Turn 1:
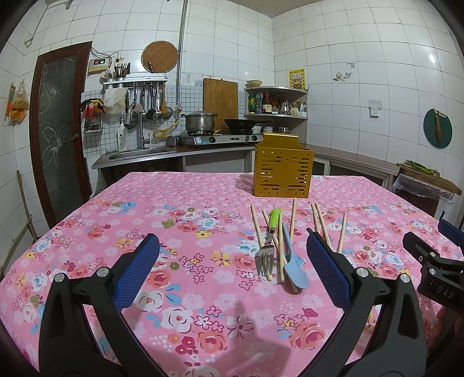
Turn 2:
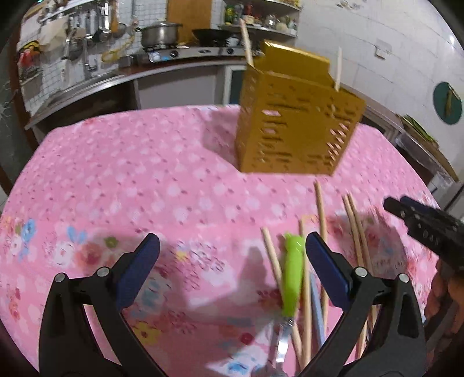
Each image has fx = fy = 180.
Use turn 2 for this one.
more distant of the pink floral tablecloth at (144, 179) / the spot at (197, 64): The spot at (197, 64)
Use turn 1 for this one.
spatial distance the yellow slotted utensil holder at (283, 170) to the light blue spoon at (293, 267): 286 mm
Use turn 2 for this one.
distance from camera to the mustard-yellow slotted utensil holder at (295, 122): 186 mm
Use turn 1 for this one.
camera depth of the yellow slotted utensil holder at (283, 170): 449 mm
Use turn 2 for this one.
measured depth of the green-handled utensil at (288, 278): 133 mm
